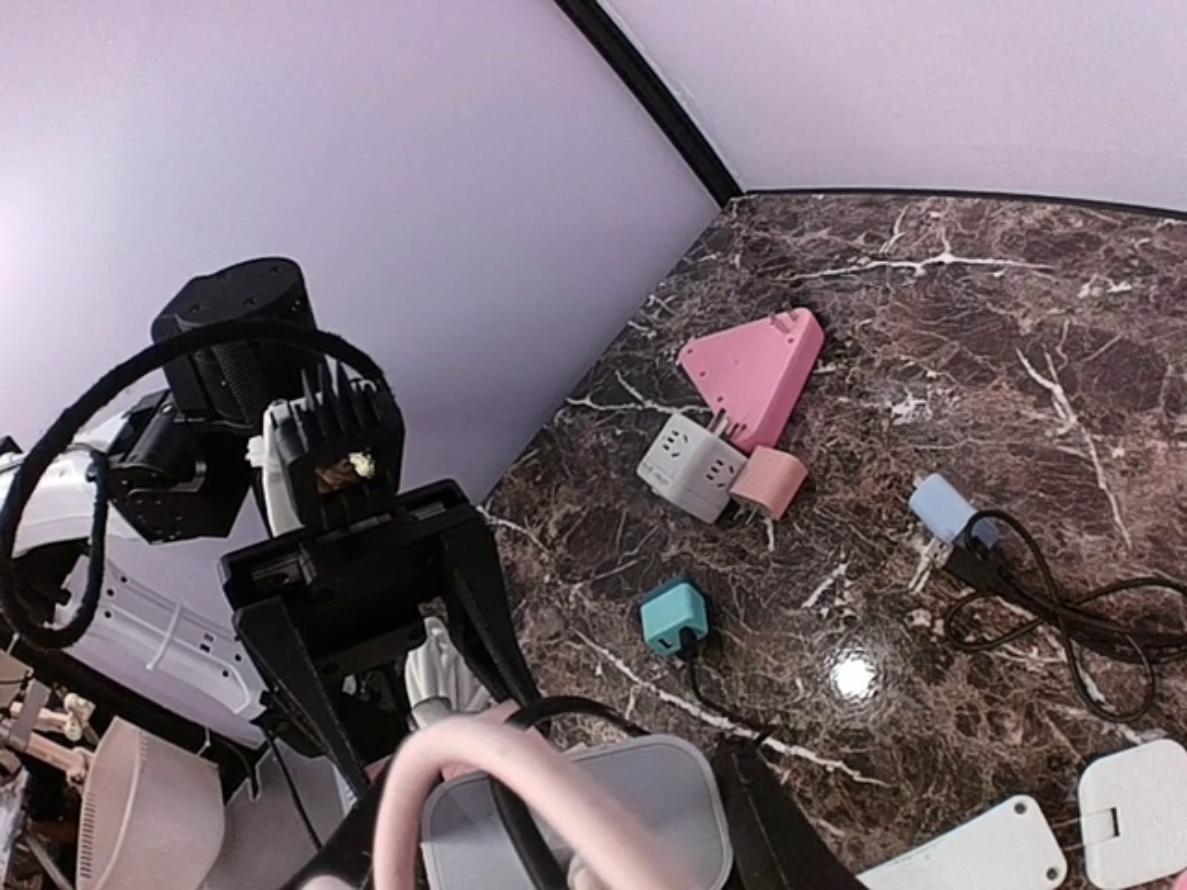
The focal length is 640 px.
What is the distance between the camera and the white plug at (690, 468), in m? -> ~0.447 m.
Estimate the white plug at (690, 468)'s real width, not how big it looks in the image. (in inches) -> ~2.6 in.
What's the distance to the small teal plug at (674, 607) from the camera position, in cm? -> ~41.7 cm.
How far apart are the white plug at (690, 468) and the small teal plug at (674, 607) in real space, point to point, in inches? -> ~3.9 in.
